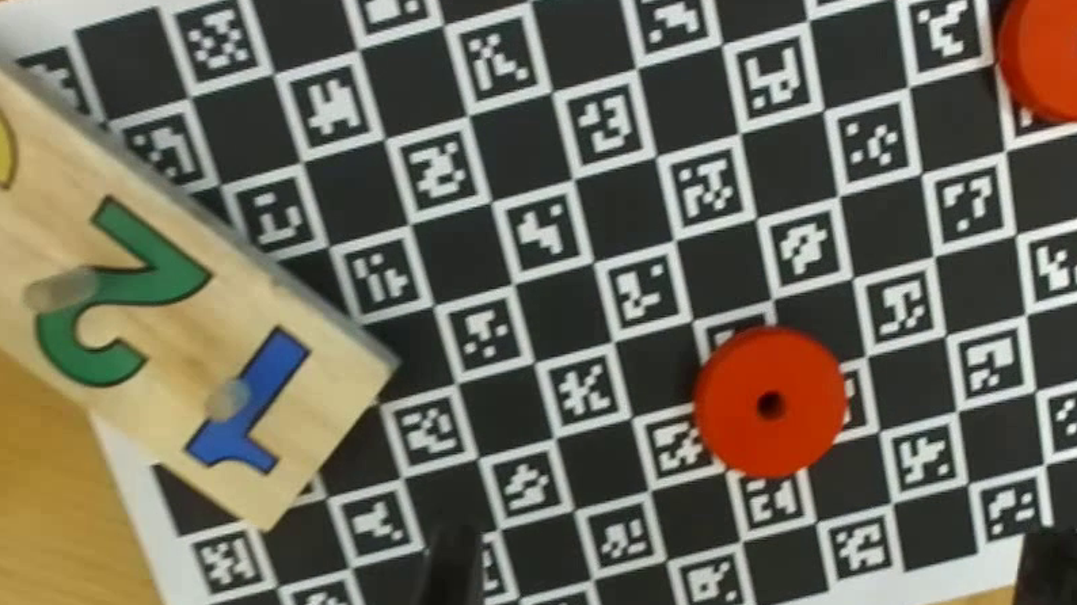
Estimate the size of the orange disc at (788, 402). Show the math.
True size ≈ 3.7 cm
Endpoints: (695, 402), (847, 402)
Apparent size = 847 − 695 = 152 px
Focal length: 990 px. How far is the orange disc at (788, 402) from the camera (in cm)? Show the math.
Depth = focal length × true size / apparent size = 990 × 3.7 / 152 = 24.1 cm
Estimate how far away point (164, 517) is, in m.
0.252
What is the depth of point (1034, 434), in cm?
25.3
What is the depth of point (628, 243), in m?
0.238
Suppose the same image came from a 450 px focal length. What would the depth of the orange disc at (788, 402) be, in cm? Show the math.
Depth = focal length × true size / apparent size = 450 × 3.7 / 152 = 11.0 cm
